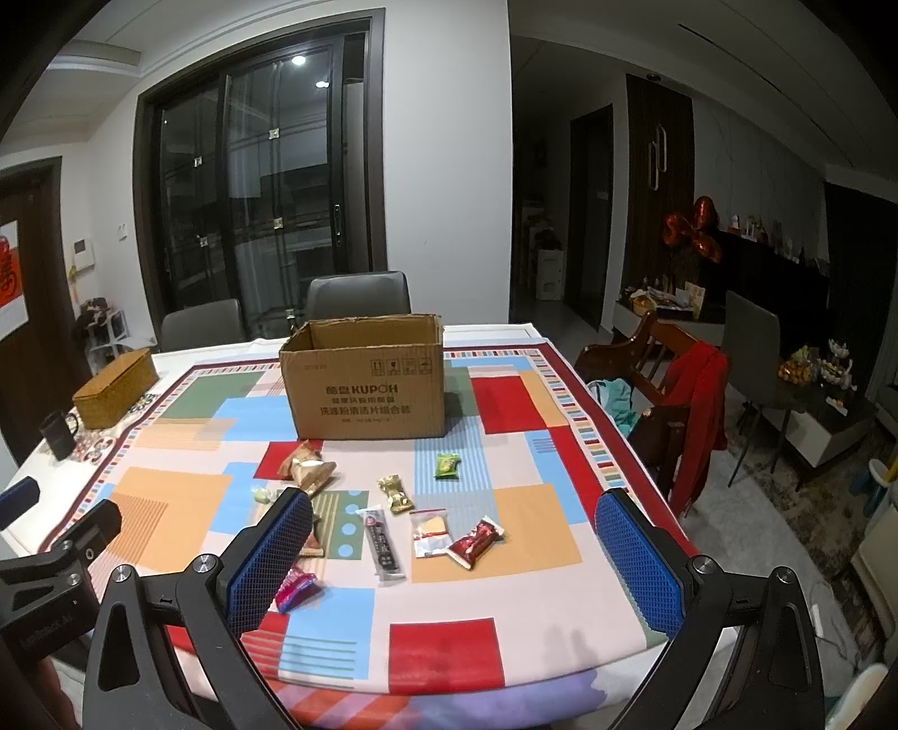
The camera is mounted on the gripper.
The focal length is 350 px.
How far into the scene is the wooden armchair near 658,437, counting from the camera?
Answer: Around 661 mm.
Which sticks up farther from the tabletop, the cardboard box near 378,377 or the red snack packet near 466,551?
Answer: The cardboard box.
